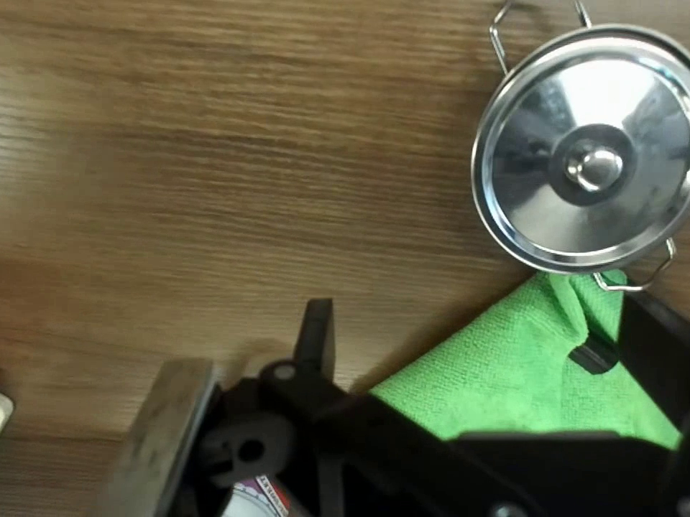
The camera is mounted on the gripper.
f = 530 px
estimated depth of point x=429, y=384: 28.1cm
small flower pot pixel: Not found
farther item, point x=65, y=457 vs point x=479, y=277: Point x=65, y=457
